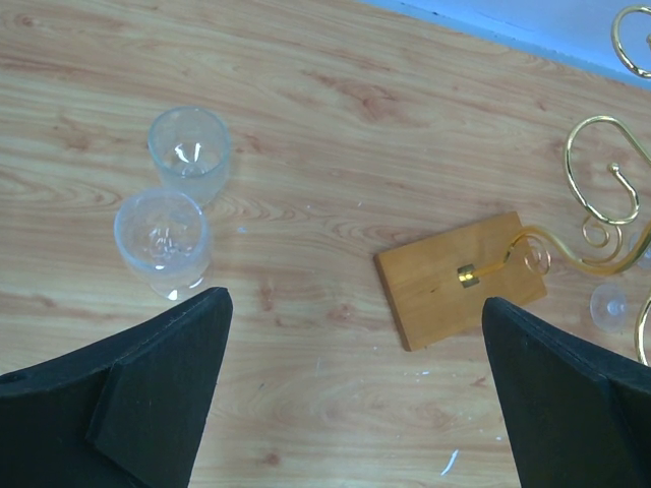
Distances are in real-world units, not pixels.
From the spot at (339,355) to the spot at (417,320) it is 10 cm.
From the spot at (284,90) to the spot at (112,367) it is 51 cm.
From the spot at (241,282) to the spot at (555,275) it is 43 cm.
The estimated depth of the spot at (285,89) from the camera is 55 cm.
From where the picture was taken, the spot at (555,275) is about 59 cm away.
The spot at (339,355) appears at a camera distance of 50 cm.
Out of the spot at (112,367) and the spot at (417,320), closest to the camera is the spot at (112,367).
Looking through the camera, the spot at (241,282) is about 49 cm away.
